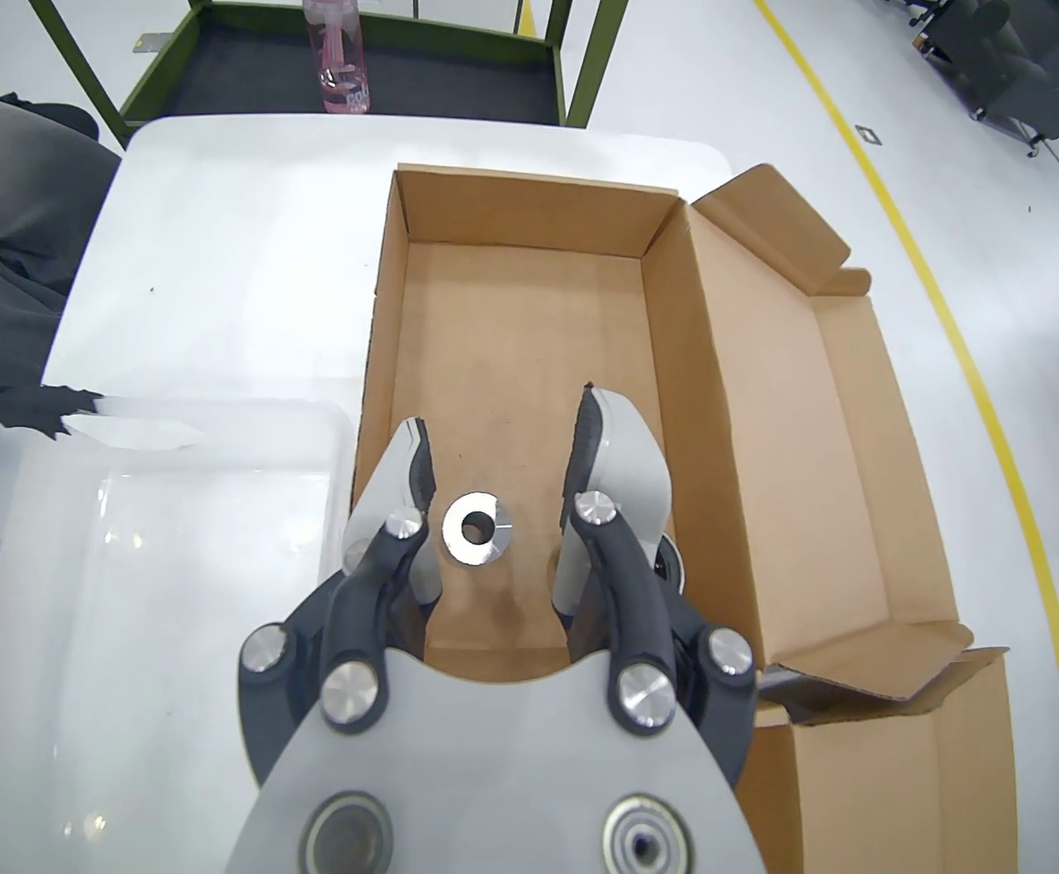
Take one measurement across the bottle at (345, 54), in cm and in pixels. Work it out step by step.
Actual size ≈ 7.1 cm
Opposite edges: (315, 59), (363, 52)
Apparent size = sqrt((363 - 315)^2 + (59 - 52)^2) = 49 px
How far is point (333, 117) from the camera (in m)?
0.367
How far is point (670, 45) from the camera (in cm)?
159.7
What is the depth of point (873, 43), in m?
2.085
